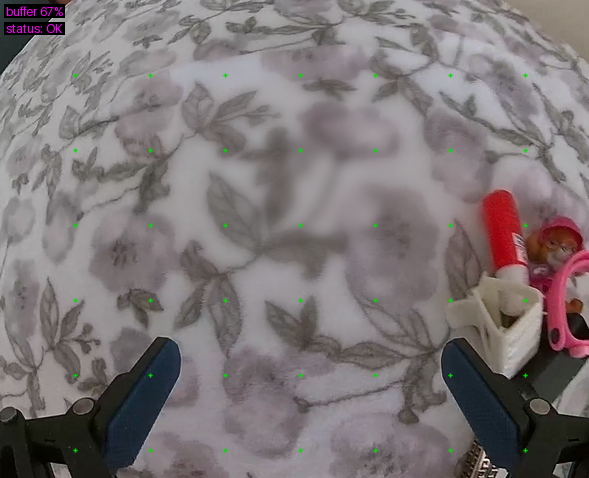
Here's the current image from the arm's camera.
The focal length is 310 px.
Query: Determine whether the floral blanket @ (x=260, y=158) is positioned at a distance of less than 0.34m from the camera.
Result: Yes
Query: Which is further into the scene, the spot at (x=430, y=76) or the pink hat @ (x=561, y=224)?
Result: The spot at (x=430, y=76)
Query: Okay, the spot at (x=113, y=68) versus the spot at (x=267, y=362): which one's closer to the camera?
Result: The spot at (x=267, y=362)
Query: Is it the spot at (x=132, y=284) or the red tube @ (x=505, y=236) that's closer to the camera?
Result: The red tube @ (x=505, y=236)
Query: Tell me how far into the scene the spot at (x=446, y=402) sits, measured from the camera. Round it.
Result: Approximately 0.14m
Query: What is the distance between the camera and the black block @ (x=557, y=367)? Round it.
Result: Approximately 0.11m
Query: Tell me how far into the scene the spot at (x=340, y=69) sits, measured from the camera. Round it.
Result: Approximately 0.20m
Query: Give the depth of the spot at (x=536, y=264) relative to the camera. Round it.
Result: Approximately 0.14m
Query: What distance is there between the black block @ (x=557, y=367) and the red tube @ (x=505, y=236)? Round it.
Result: Approximately 0.08m
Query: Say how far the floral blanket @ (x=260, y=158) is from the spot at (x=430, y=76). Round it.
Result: Approximately 0.14m
